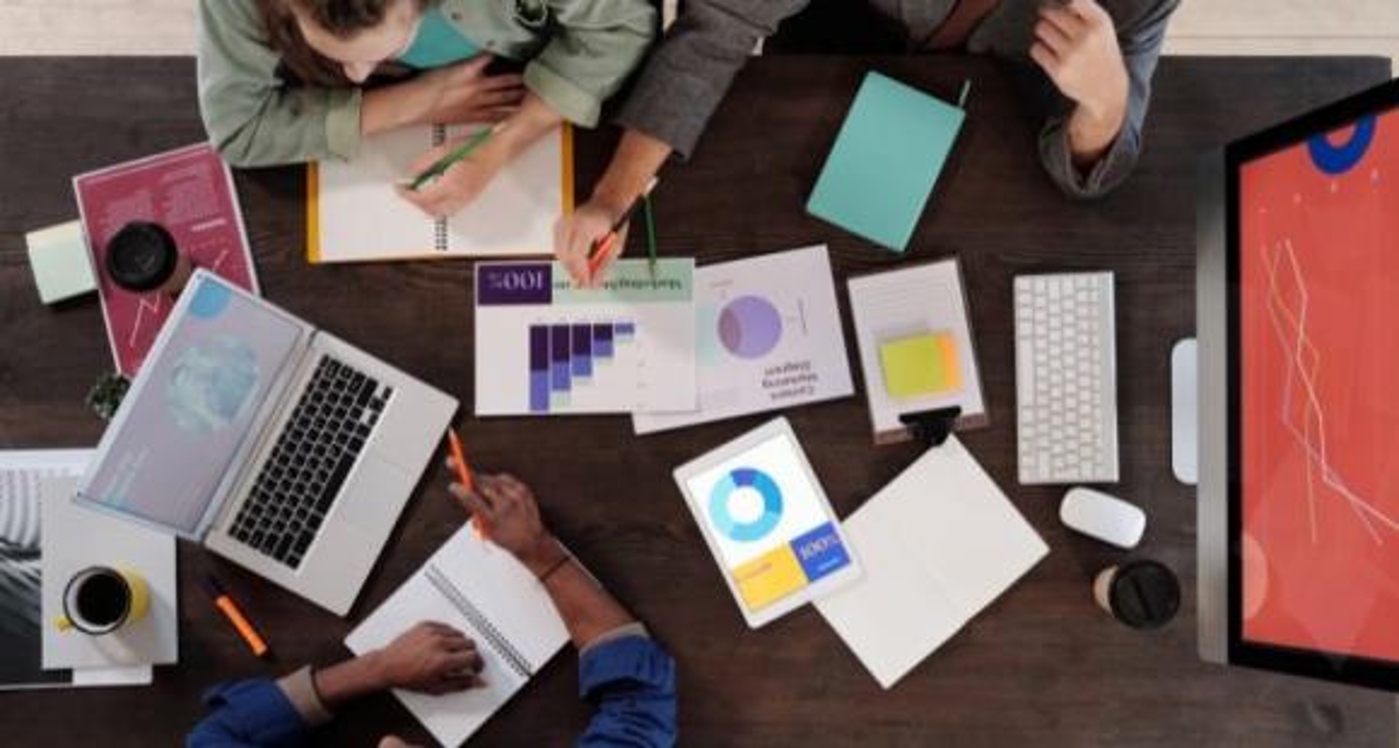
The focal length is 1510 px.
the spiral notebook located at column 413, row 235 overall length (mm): 352
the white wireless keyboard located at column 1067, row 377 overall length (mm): 269
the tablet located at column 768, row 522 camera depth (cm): 197.9
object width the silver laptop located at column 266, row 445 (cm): 31.4
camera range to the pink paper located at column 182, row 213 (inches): 79.1
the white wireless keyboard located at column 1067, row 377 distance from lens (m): 1.983
